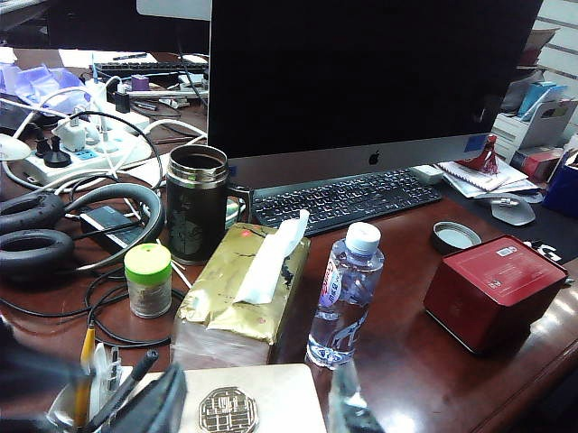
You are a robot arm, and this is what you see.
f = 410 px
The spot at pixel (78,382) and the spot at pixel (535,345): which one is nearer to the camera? the spot at pixel (78,382)
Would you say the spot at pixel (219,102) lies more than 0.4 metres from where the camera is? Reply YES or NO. YES
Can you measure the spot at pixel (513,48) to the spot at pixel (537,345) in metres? around 0.556 metres
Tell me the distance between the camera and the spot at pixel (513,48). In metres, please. around 0.793 metres
